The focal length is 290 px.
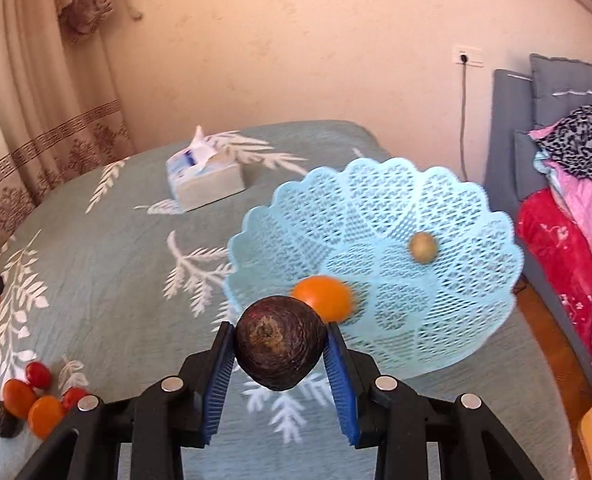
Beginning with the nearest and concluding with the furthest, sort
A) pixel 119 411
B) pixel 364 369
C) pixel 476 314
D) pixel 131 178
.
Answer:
pixel 119 411 → pixel 364 369 → pixel 476 314 → pixel 131 178

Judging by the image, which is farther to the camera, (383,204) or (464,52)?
(464,52)

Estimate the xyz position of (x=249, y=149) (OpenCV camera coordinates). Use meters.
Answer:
(-0.083, -0.164, 0.498)

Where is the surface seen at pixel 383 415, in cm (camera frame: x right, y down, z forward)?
(2.5, 4.7, 6.6)

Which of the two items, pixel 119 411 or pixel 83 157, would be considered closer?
pixel 119 411

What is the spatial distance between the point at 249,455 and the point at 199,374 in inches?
4.16

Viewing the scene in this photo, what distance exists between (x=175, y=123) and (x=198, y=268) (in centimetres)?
102.6

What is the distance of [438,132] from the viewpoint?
1.173 meters

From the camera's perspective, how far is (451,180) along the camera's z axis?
22.8 centimetres

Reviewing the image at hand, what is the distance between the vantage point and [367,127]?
3.784 feet

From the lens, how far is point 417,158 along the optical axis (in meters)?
1.246

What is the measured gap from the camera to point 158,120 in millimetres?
1042

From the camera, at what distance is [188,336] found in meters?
0.213

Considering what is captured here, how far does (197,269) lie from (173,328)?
0.234ft

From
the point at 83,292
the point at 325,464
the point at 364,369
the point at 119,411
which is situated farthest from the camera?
the point at 83,292

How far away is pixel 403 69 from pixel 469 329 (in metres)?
1.208

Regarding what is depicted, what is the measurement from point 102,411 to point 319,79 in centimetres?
119.7

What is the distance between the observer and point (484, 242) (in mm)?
193

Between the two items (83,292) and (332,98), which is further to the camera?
(332,98)

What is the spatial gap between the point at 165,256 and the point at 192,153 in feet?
0.584

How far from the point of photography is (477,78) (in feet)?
3.294

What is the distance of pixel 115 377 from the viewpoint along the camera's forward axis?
0.182m

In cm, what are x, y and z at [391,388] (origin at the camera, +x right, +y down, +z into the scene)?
(2.8, 4.2, 7.2)
